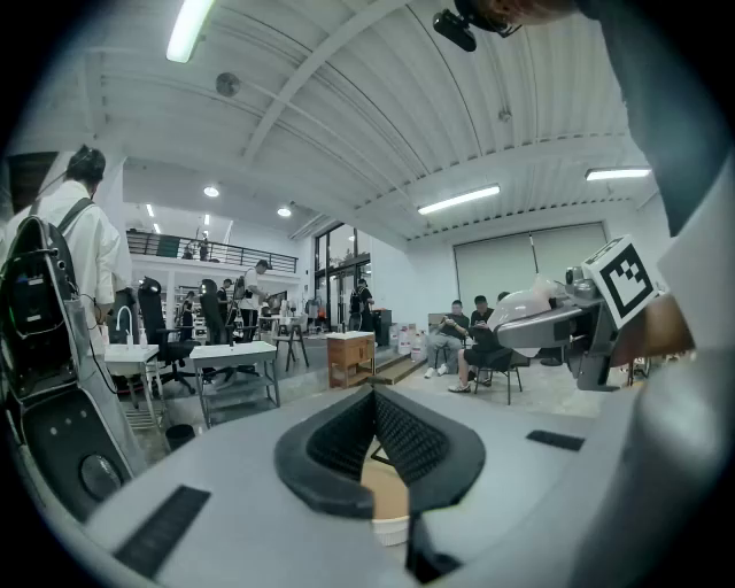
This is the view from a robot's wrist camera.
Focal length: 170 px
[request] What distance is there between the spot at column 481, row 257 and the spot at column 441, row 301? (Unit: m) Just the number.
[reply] 1.35
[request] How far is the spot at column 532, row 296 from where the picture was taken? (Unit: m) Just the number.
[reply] 0.15
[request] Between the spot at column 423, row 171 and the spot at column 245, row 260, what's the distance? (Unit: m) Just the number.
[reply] 7.24
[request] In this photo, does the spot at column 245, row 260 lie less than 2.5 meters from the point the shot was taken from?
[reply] No
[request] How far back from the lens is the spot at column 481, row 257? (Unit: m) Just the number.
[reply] 3.45
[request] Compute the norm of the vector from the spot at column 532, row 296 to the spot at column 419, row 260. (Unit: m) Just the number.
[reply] 4.28
